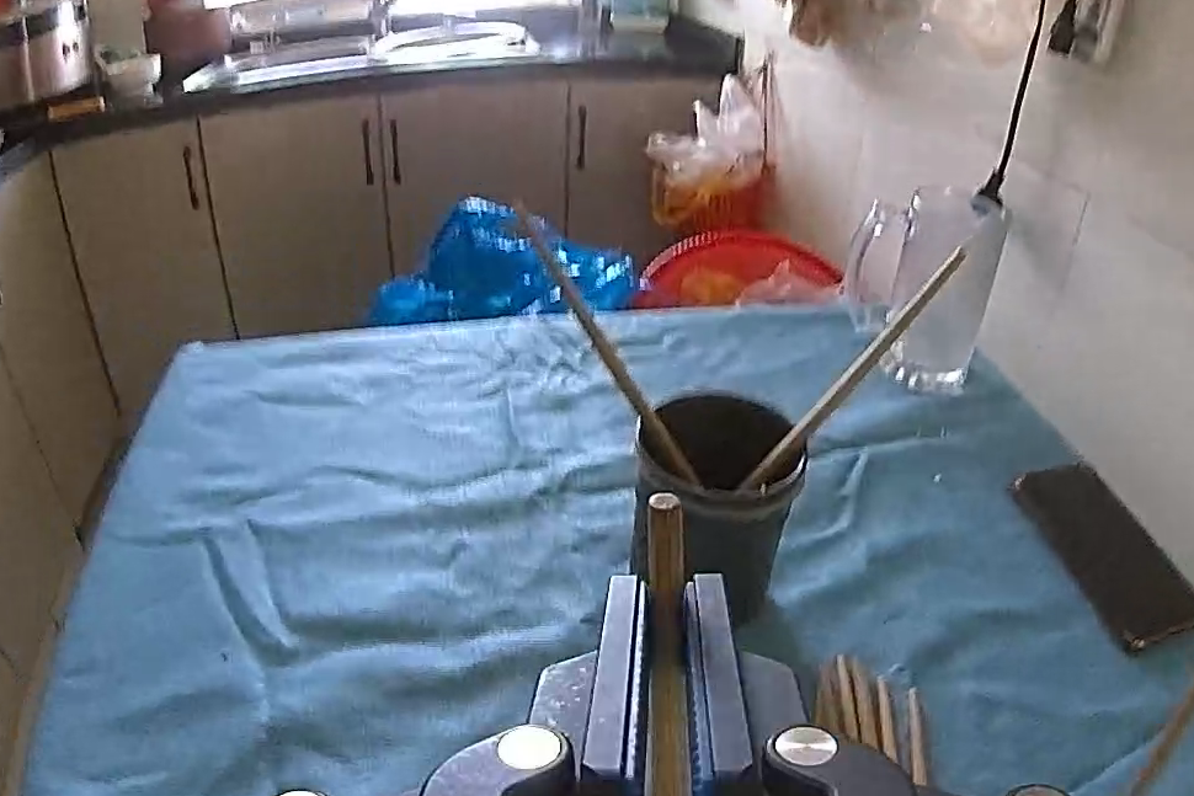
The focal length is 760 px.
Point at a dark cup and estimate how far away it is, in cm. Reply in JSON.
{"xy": [724, 433], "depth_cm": 38.5}
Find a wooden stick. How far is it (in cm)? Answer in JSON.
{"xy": [841, 389], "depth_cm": 34.8}
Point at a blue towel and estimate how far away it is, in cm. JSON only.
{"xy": [348, 550], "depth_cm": 40.1}
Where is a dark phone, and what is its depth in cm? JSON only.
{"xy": [1135, 589], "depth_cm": 40.8}
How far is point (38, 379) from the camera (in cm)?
106.5
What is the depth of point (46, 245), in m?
1.09
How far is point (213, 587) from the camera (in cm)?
36.1
